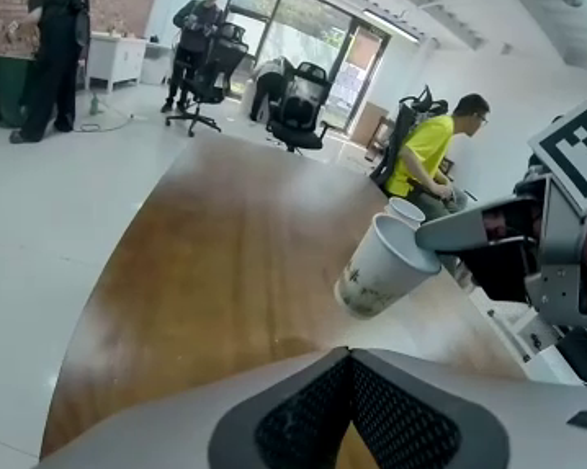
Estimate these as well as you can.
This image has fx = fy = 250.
camera-to-spot at column 327, row 303 distance: 0.33 metres
depth to the spot at column 394, row 231: 0.22 metres
proximity winner the spot at column 478, row 156 vs the spot at column 535, row 259: The spot at column 535, row 259
